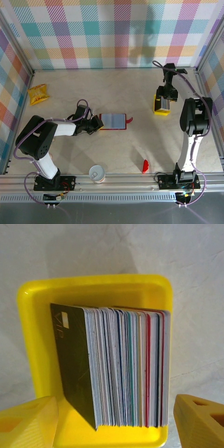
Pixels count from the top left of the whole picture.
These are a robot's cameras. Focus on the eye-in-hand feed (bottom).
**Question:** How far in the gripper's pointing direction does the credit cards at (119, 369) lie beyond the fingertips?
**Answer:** approx. 0.9 in

